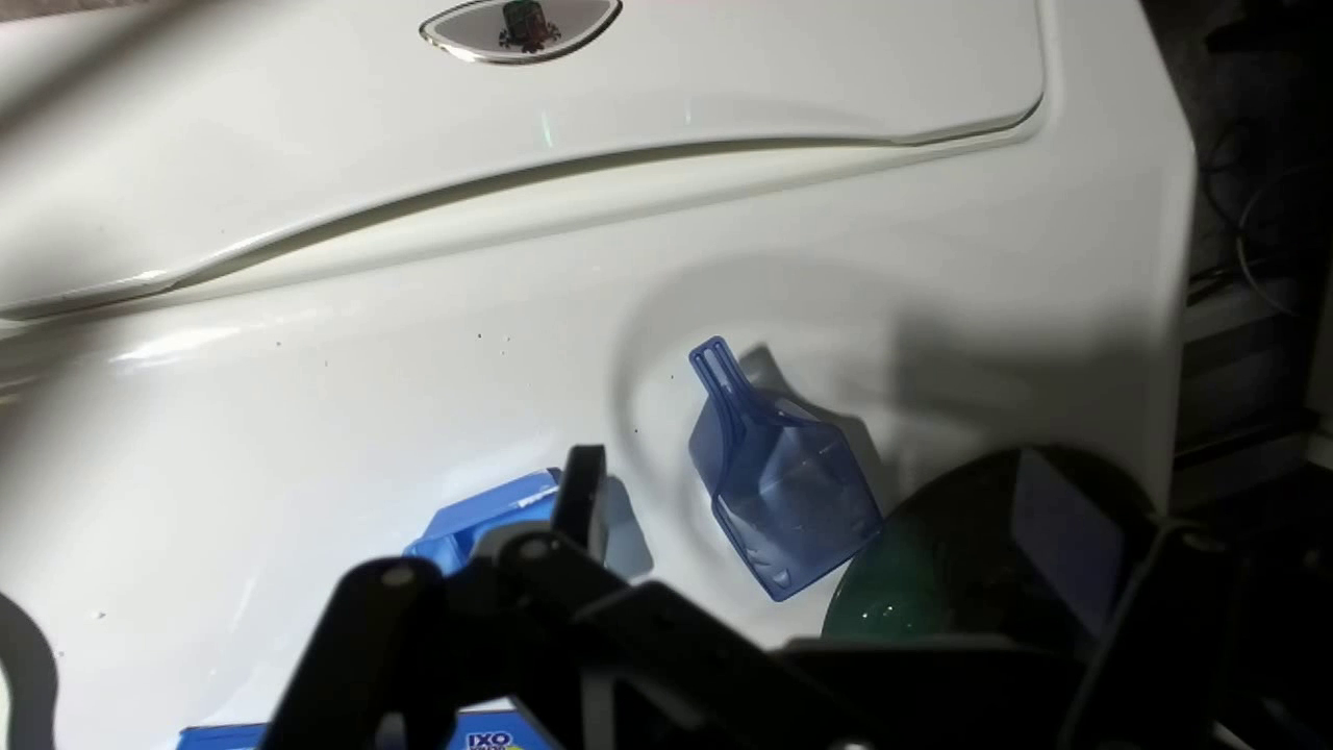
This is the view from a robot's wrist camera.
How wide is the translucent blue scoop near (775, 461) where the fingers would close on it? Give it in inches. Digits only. 2.3
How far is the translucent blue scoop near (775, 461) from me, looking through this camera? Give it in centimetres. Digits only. 32.9
